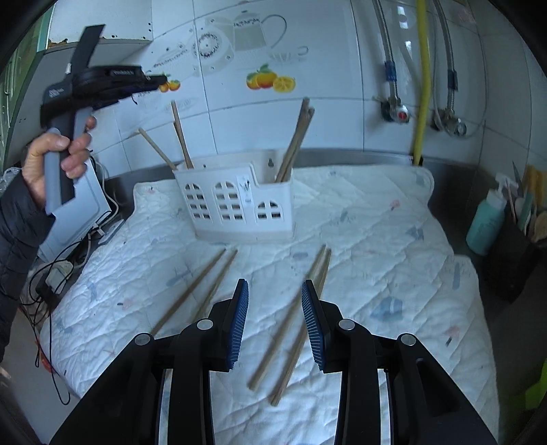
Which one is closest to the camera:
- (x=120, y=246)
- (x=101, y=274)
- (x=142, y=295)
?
(x=142, y=295)

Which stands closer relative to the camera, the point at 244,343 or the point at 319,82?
the point at 244,343

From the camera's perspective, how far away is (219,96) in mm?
381

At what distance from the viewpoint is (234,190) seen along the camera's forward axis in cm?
31.2

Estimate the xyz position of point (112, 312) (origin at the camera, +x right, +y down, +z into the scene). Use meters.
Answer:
(-0.270, 0.133, 0.260)

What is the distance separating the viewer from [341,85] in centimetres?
32.3

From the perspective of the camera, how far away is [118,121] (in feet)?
1.455

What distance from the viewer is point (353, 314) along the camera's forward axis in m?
0.231

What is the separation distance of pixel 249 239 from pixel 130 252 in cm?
28.0

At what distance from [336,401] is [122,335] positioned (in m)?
0.297

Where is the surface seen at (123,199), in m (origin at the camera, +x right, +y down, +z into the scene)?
(-0.540, -0.120, 0.615)

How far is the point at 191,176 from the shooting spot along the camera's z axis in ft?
1.022

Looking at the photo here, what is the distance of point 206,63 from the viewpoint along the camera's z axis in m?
0.333

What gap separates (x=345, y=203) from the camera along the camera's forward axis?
1.401 ft

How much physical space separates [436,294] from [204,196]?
0.387m

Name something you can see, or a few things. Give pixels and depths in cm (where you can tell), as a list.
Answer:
- white utensil holder [239, 205]: 32.9 cm
- teal bottle [485, 223]
- dark utensil pot [520, 246]
- yellow hose [425, 68]
- quilted mat [376, 240]: 33.3 cm

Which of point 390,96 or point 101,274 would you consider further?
point 101,274
